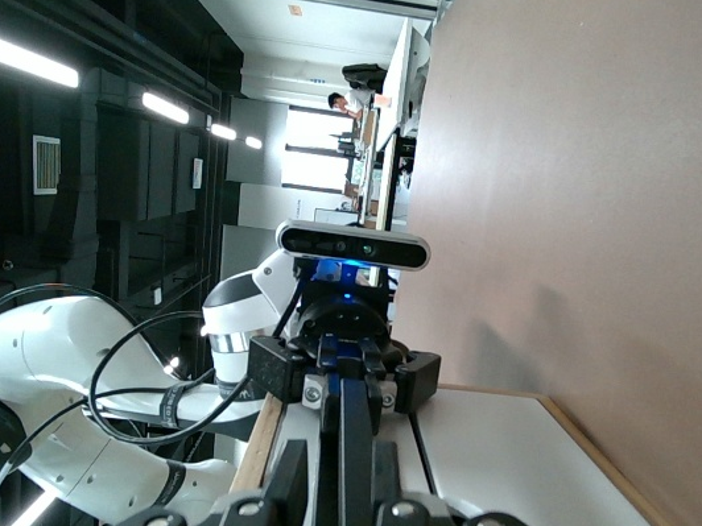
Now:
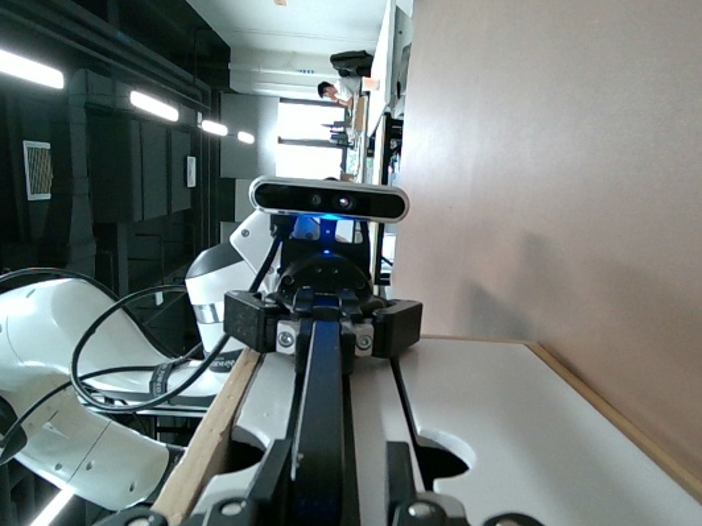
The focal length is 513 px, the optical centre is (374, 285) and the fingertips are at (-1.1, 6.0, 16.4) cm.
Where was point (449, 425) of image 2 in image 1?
[468, 490]
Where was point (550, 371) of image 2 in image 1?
[563, 431]
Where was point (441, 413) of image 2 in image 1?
[460, 475]
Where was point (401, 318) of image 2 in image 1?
[422, 374]
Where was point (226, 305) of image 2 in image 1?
[250, 348]
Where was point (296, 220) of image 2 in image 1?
[318, 263]
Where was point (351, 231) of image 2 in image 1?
[372, 276]
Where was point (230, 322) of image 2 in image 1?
[254, 367]
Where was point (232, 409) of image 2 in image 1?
[262, 467]
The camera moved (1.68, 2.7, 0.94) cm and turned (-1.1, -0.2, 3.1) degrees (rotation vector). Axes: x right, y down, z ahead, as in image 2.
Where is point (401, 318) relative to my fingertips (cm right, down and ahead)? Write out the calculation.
Same point in image 1: (422, 374)
Lens distortion: small
Without the rotation = (422, 374) rotated by (1.1, 0.2, -3.1) degrees = (428, 361)
Disparity in y = 361 - 318 = 43 px
Pixels from centre = 361 - 285 = 76 px
Depth = (focal length · move down - pixels from centre · move ahead) / disparity = (513 · 2.7 - 76 · 0.94) / 43 = (1385.1 - 71.44) / 43 = 1313.66 / 43 = 30.6 cm
Right of the camera = (x - centre x) · depth / focal length = (401 - 374) · 30.6 / 513 = 1.6 cm
Down from the camera = (y - centre y) · depth / focal length = (318 - 285) · 30.6 / 513 = 2.0 cm
From the fingertips = (right, down, depth) - fingertips = (1.6, 2.0, 30.6) - (-1.1, 6.0, 16.4) = (2.7, -4.0, 14.2) cm
Is that point where the fingertips would close? no
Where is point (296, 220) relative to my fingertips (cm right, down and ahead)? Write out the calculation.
Same point in image 1: (318, 263)
Lens distortion: small
Without the rotation = (318, 263) rotated by (1.1, 0.2, -3.1) degrees = (318, 256)
Disparity in y = 256 - 220 = 36 px
Pixels from centre = 256 - 285 = -29 px
Depth = (focal length · move down - pixels from centre · move ahead) / disparity = (513 · 2.7 - (-29) · 0.94) / 36 = (1385.1 - (-27.26)) / 36 = 1412.36 / 36 = 39.2 cm
Right of the camera = (x - centre x) · depth / focal length = (296 - 374) · 39.2 / 513 = -6.0 cm
Down from the camera = (y - centre y) · depth / focal length = (220 - 285) · 39.2 / 513 = -5.0 cm
From the fingertips = (right, down, depth) - fingertips = (-6.0, -5.0, 39.2) - (-1.1, 6.0, 16.4) = (-4.9, -11.0, 22.8) cm
Is that point where the fingertips would close? no
